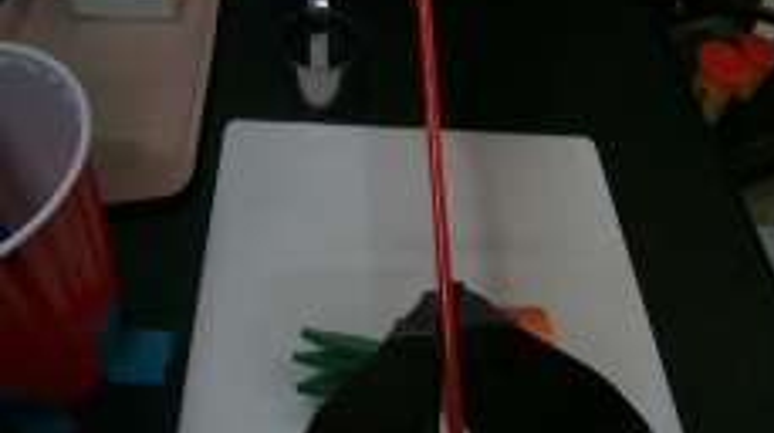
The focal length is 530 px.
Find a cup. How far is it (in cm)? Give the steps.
Pixel: (319, 49)
Endpoints: (292, 60), (353, 60)
Apparent size = 353 - 292 = 61 px
True size: about 4.8 cm
Depth = focal length * true size / apparent size = 530 * 4.8 / 61 = 41.7 cm
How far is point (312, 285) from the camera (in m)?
0.33
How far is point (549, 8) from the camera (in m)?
0.51
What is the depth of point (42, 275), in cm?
21.2
